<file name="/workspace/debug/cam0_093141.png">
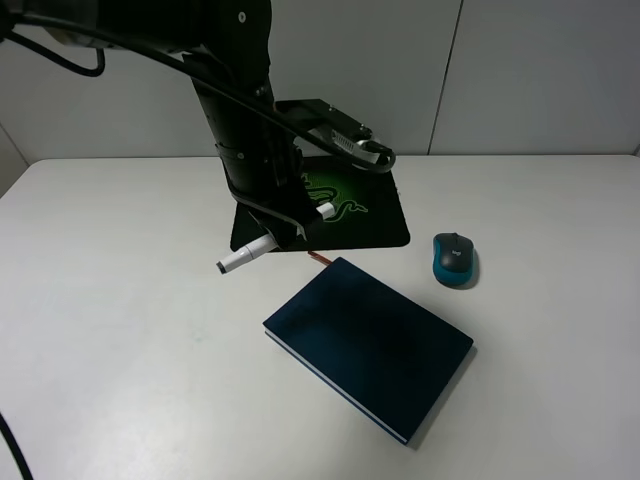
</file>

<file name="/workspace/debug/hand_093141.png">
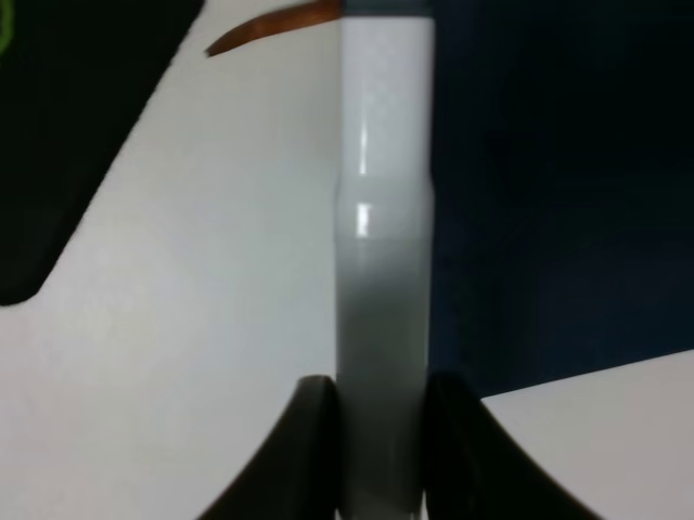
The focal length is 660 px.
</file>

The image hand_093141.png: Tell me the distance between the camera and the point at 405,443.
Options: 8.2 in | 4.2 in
4.2 in
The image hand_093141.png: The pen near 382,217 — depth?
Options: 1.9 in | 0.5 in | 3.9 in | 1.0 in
3.9 in
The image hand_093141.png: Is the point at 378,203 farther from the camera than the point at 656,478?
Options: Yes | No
No
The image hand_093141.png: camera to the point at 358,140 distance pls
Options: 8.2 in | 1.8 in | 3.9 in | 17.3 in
3.9 in
